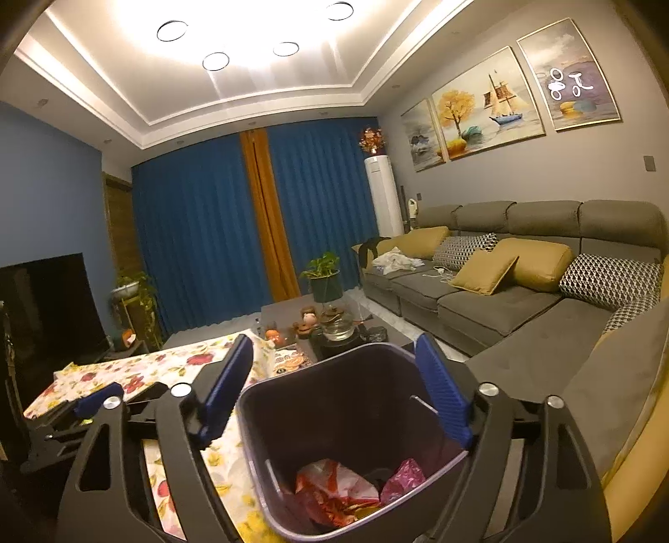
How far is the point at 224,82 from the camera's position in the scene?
6.299 feet

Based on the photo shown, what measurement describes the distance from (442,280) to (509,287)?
1.726 feet

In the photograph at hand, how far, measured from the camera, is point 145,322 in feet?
6.168

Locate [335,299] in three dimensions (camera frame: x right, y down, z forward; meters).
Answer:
(0.021, 0.140, 1.406)

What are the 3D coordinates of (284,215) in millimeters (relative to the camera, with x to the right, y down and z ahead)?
(-597, -720, 3140)

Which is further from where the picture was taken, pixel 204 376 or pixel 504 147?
pixel 504 147

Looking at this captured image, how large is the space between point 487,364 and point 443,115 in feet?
7.813

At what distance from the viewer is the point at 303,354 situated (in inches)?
40.49

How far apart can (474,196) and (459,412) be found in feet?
8.237

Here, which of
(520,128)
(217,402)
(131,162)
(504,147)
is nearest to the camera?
(217,402)

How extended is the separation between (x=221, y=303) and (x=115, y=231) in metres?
1.629

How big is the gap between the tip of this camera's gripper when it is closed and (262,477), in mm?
153

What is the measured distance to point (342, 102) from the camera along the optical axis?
2.739 m

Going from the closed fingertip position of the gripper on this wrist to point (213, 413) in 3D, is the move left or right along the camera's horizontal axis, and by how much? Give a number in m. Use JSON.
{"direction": "left", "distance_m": 0.041}

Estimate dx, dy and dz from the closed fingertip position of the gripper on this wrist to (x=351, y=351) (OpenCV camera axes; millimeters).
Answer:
(26, 71, 216)

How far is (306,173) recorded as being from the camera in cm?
314.1

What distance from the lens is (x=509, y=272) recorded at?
1.310m

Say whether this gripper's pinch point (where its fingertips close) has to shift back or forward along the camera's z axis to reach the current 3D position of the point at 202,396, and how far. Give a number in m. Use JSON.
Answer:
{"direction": "back", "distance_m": 0.056}

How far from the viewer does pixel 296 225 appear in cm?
319.1

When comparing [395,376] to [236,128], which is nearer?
[395,376]

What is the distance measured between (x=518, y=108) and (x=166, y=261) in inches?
156.06

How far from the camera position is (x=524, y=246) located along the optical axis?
1.285m

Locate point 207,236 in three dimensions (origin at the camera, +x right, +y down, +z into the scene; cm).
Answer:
(-154.3, -45.7, 292.1)

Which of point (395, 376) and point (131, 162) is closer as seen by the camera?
point (395, 376)

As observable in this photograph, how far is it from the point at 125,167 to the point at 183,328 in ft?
7.540

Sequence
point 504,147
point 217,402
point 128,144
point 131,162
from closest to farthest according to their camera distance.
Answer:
point 217,402, point 504,147, point 128,144, point 131,162

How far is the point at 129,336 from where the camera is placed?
1.604 m
